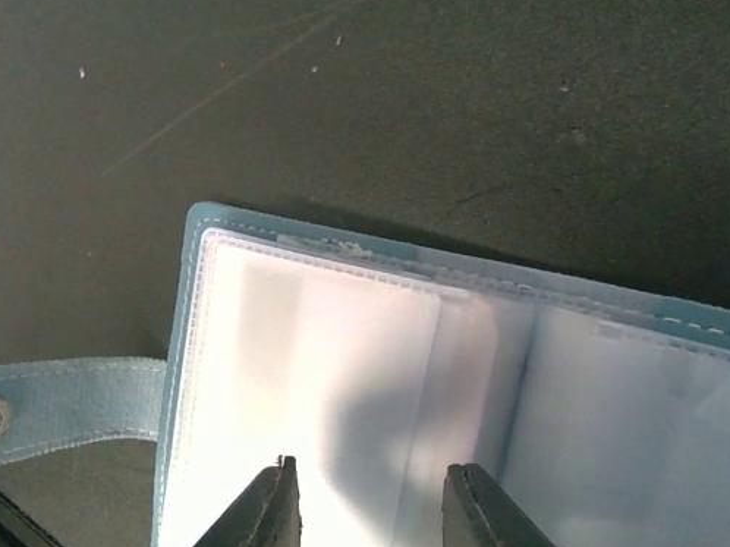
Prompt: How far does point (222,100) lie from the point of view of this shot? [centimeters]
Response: 13.5 centimeters

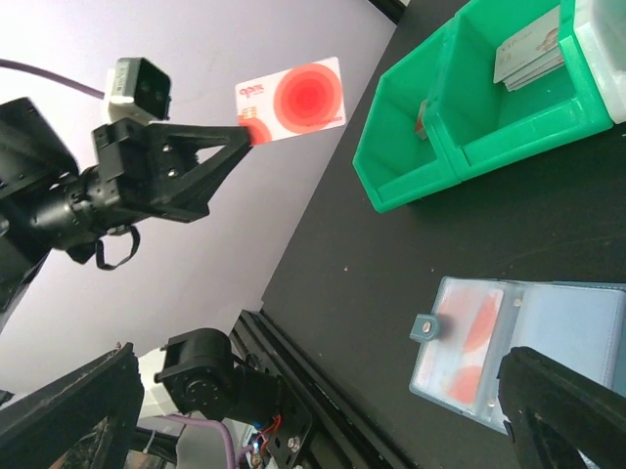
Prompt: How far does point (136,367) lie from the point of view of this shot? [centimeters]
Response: 9.3 centimeters

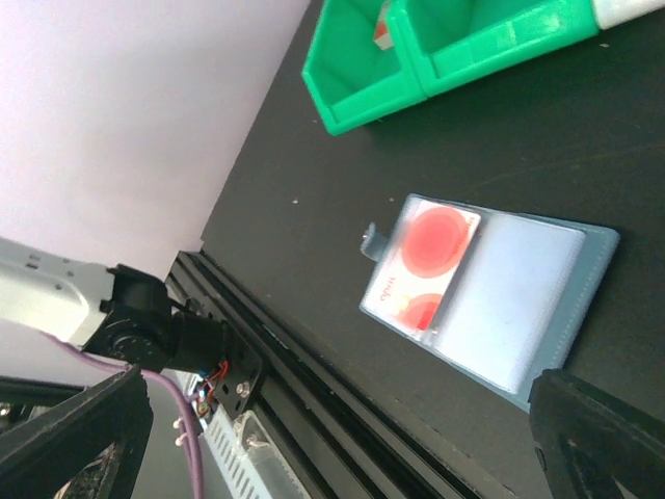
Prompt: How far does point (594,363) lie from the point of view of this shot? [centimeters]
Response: 19.9 centimeters

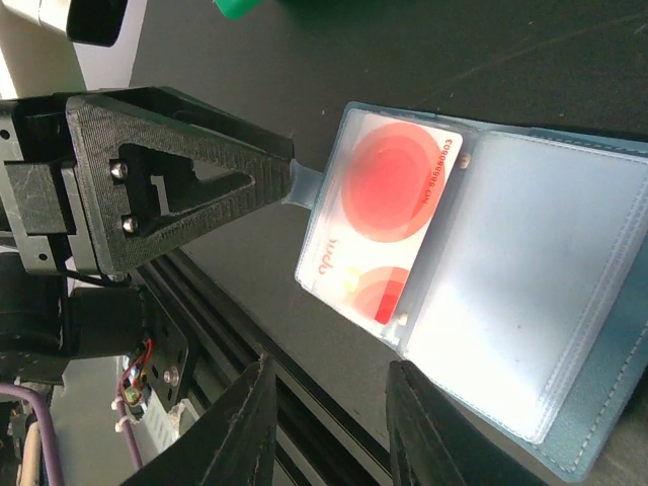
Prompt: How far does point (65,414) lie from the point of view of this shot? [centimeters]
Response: 58.5 centimeters

